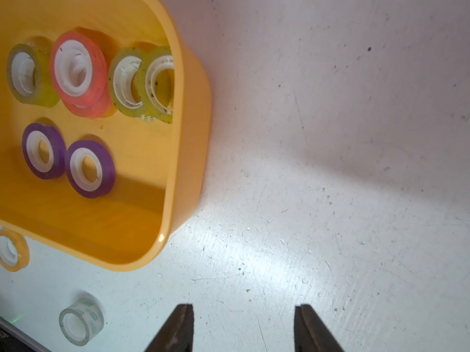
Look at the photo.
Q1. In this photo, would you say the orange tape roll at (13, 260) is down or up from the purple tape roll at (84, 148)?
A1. down

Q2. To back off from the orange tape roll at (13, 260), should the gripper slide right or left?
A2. right

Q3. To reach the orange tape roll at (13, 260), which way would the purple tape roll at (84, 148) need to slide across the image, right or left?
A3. left

